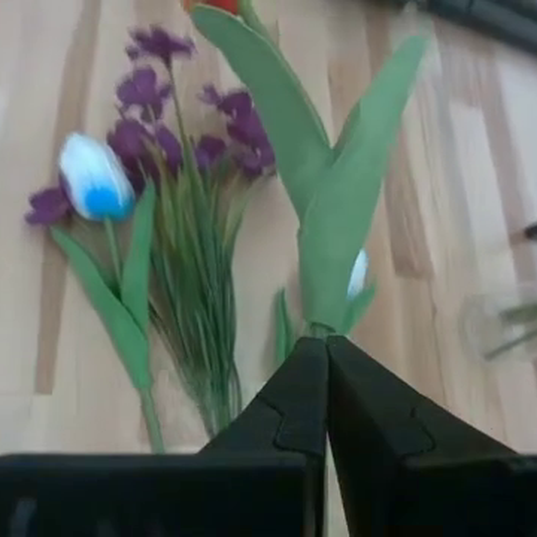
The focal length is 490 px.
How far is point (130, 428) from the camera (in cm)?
25.0
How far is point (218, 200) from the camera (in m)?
0.298
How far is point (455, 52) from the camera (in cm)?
48.3
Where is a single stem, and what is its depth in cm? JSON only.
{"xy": [324, 254], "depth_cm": 11.7}
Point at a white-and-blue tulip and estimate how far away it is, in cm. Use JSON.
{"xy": [93, 178], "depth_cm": 25.1}
